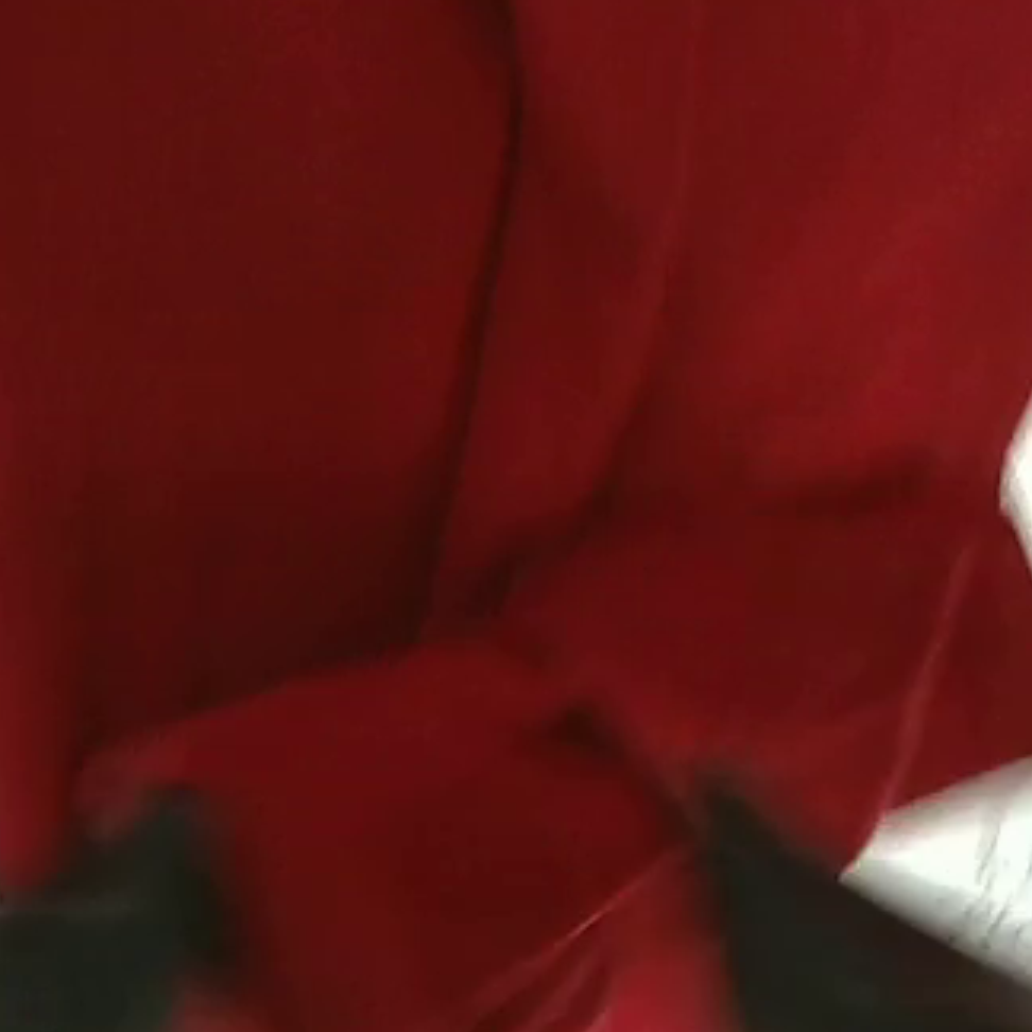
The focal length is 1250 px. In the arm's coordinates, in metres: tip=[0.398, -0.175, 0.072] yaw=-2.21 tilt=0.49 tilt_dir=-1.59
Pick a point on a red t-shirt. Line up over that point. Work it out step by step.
Red t-shirt: pixel (377, 492)
Where the gripper would land: (402, 713)
Offset right in the picture ~ 0.008 m
Offset up in the picture ~ 0.016 m
Picture right, in the arm's axes = (cos(yaw), sin(yaw)) = (cos(-2.21), sin(-2.21)) = (-0.597, -0.803)
Picture up, in the arm's axes = (-sin(yaw), cos(yaw)) = (0.803, -0.597)
Move = offset right * picture right + offset up * picture up = 0.008 * (-0.597, -0.803) + 0.016 * (0.803, -0.597) = (0.008, -0.016) m
Goal = tip + move = (0.398, -0.175) + (0.008, -0.016) = (0.406, -0.191) m
Distance to move = sqrt(0.008**2 + (-0.016)**2) = 0.018 m
Lined up before the move (within 0.02 m)? 0.018 < 0.02, so yes
